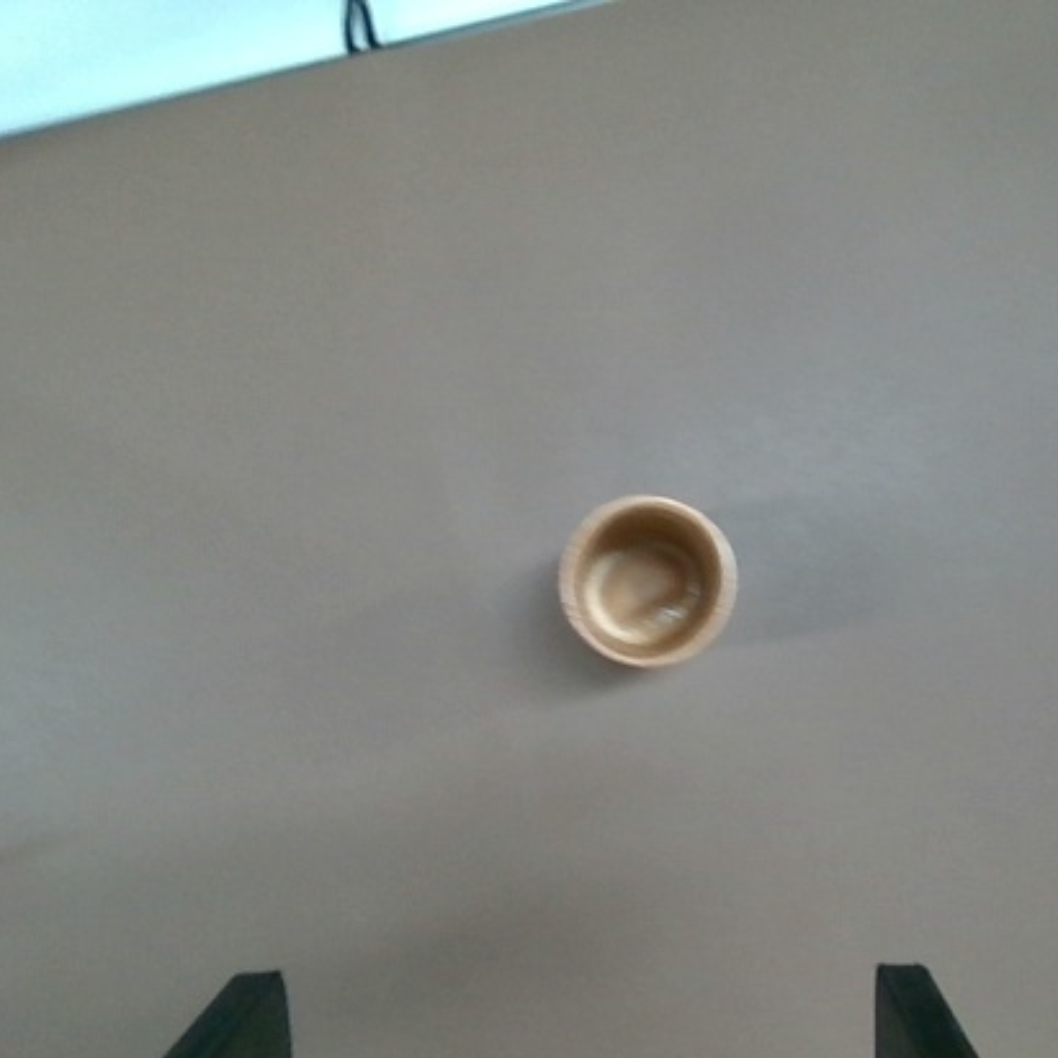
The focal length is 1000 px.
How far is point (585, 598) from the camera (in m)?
0.547
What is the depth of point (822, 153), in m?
0.585
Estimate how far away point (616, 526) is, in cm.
49.9
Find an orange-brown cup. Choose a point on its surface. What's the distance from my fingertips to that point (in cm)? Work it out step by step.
Where the fingertips would meet: at (584, 984), depth ≈ 16.4 cm
Orange-brown cup: at (647, 572), depth ≈ 56.3 cm
Ahead = object depth − fingertip depth = 56.3 − 16.4 = 39.9 cm
Right of the fingertips ≈ 0.9 cm
Down from the fingertips ≈ -8.7 cm
Straight-line distance = √(ahead² + right² + down²) = √(39.9² + 0.9² + (-8.7)²) = 40.8 cm
